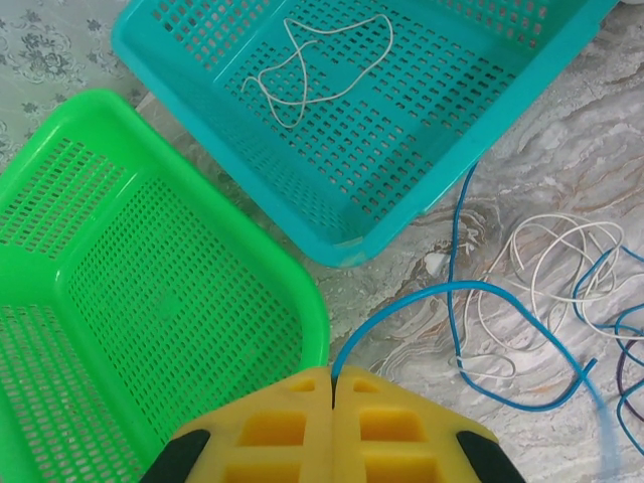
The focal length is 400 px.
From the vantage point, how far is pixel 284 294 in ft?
1.14

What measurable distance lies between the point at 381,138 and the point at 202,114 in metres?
0.15

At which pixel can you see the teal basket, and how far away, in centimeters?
(423,151), 33.5 centimeters

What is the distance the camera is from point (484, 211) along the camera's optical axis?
0.31 metres

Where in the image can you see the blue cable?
[433,289]

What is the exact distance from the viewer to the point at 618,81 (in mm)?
296

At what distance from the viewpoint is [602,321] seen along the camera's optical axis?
262 millimetres

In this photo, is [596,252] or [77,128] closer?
[596,252]

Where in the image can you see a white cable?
(322,60)

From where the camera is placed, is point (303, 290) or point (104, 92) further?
point (104, 92)

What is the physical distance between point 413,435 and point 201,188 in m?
0.25

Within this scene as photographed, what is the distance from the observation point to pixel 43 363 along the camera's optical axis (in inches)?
14.45

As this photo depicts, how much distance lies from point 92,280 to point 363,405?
17.77 inches

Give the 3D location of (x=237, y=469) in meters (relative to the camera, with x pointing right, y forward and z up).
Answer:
(-0.013, 0.058, -0.034)

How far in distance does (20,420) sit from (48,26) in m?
0.38

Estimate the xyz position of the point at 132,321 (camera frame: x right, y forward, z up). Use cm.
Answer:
(-19.8, 40.0, -8.1)

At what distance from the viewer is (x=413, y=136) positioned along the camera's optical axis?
341 mm

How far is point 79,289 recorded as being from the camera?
0.44 metres

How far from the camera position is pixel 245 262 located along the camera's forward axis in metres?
0.37

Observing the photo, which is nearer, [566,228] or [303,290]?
[303,290]
